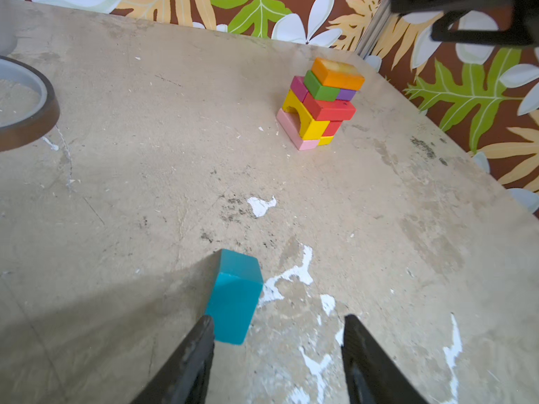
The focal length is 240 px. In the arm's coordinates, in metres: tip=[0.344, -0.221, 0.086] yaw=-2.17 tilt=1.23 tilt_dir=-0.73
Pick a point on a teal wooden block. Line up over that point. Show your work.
Teal wooden block: at (237, 291)
Spot straight below the gripper: (234, 365)
Error right in the image ≈ -0.009 m
Error up in the image ≈ 0.033 m
Image right, in the arm's axes = (cos(yaw), sin(yaw)) = (cos(-2.17), sin(-2.17)) = (-0.564, -0.826)
Image up, in the arm's axes = (-sin(yaw), cos(yaw)) = (0.826, -0.564)
Move = error right × image right + error up × image up = -0.009 × (-0.564, -0.826) + 0.033 × (0.826, -0.564) = (0.032, -0.011) m
Target = tip + move = (0.344, -0.221) + (0.032, -0.011) = (0.376, -0.232) m
Distance to move = √(0.032² + (-0.011)²) = 0.034 m
Lined up already (within 0.02 m)? 0.034 ≥ 0.02, so no
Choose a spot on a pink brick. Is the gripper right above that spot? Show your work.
Pink brick: at (288, 120)
Spot straight below the gripper: (234, 365)
Error right in the image ≈ 0.035 m
Error up in the image ≈ 0.243 m
Image right, in the arm's axes = (cos(yaw), sin(yaw)) = (cos(-2.17), sin(-2.17)) = (-0.564, -0.826)
Image up, in the arm's axes = (-sin(yaw), cos(yaw)) = (0.826, -0.564)
Move = error right × image right + error up × image up = 0.035 × (-0.564, -0.826) + 0.243 × (0.826, -0.564) = (0.181, -0.166) m
Target = tip + move = (0.344, -0.221) + (0.181, -0.166) = (0.525, -0.387) m
Distance to move = √(0.181² + (-0.166)²) = 0.246 m
Lined up (within 0.02 m)? 0.246 ≥ 0.02, so no
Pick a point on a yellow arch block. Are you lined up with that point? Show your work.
Yellow arch block: at (312, 129)
Spot straight below the gripper: (234, 365)
Error right in the image ≈ 0.057 m
Error up in the image ≈ 0.214 m
Image right, in the arm's axes = (cos(yaw), sin(yaw)) = (cos(-2.17), sin(-2.17)) = (-0.564, -0.826)
Image up, in the arm's axes = (-sin(yaw), cos(yaw)) = (0.826, -0.564)
Move = error right × image right + error up × image up = 0.057 × (-0.564, -0.826) + 0.214 × (0.826, -0.564) = (0.145, -0.168) m
Target = tip + move = (0.344, -0.221) + (0.145, -0.168) = (0.489, -0.389) m
Distance to move = √(0.145² + (-0.168)²) = 0.222 m
Lined up (within 0.02 m)? 0.222 ≥ 0.02, so no
